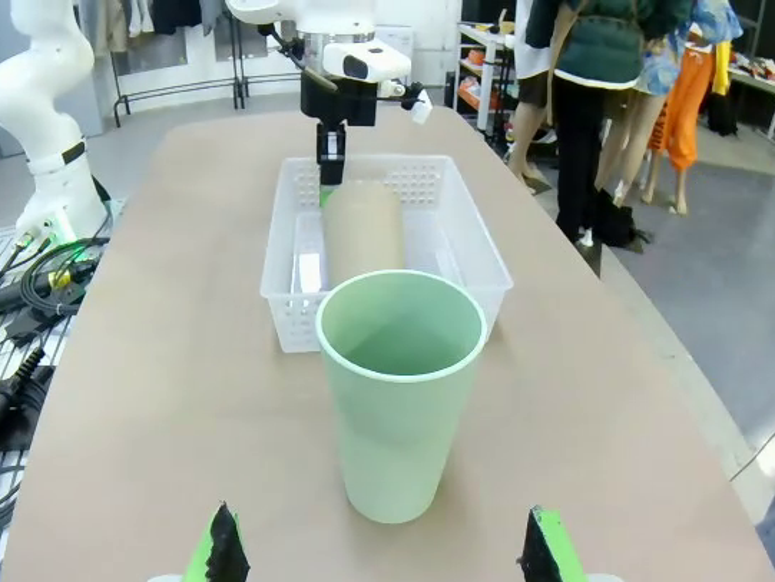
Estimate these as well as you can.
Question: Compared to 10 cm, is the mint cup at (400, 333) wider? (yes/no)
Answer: no

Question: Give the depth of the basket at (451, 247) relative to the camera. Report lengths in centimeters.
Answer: It's roughly 58.5 cm from the lens.

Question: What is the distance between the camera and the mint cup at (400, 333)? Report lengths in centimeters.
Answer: 30.9 cm from the camera.

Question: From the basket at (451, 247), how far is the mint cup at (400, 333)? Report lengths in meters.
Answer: I'd say 0.306 m.

